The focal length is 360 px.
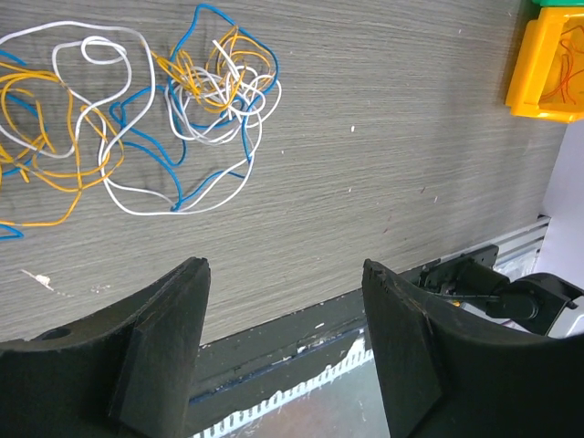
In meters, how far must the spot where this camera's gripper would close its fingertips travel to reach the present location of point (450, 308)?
0.07

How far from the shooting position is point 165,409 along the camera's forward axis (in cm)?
9.7

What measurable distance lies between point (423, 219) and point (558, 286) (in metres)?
0.20

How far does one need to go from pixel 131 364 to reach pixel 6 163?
0.19 meters

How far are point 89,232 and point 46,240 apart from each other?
2.5 centimetres

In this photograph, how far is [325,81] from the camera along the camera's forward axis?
306 mm

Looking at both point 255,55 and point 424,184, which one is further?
point 424,184

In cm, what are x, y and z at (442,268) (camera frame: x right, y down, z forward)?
(21.7, 6.9, 51.9)

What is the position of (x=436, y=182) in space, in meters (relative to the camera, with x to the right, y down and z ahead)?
(0.182, -0.048, 0.451)

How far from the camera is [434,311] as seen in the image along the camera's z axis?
0.09 m

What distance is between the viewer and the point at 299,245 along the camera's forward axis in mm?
354

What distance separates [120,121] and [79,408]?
0.20 meters

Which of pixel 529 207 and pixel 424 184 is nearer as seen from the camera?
pixel 424 184

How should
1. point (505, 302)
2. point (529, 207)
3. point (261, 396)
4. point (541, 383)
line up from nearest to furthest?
point (541, 383) → point (261, 396) → point (505, 302) → point (529, 207)

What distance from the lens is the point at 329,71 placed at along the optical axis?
30.6 centimetres

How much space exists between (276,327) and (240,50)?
26.2 centimetres

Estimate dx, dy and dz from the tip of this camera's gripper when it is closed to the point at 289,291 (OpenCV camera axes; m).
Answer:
(0.000, 0.054, 0.218)

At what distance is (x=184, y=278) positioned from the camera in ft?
0.38

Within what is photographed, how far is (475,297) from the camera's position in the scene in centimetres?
51.4

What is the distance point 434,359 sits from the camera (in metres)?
0.08

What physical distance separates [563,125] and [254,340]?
0.63 meters

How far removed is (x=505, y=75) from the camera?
1.504 ft

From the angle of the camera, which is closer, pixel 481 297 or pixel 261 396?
pixel 261 396

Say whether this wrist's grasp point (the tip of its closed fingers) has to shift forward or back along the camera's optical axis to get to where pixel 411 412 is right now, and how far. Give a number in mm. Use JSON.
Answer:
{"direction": "back", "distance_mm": 59}

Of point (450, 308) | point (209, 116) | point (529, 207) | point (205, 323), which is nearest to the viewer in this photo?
point (450, 308)

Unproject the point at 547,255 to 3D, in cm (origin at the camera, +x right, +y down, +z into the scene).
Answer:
(53.2, 7.3, 74.2)

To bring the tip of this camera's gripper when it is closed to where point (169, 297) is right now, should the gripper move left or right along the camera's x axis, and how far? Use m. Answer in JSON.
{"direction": "left", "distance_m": 0.031}
